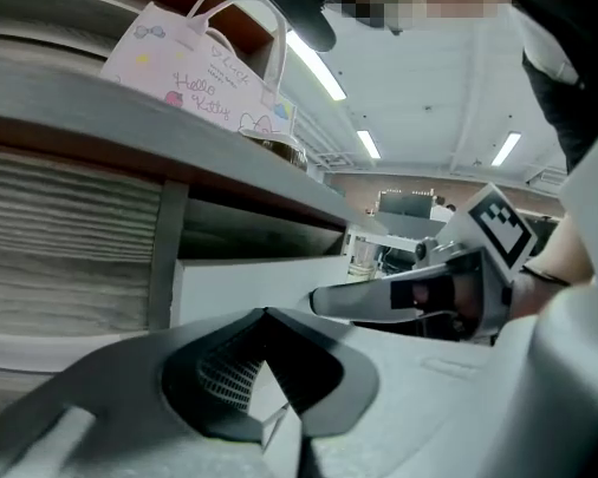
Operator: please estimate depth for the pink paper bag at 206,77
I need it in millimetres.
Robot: 176 millimetres.
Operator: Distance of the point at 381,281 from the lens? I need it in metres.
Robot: Maybe 0.123 metres.
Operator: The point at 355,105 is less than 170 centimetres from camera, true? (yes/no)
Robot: no
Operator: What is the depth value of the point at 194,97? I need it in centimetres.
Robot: Estimated at 17.4 centimetres.
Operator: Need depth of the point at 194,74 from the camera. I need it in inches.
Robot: The point at 194,74 sits about 6.3 inches away.
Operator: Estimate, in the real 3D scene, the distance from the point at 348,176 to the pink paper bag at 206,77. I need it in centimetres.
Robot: They're about 542.3 centimetres apart.
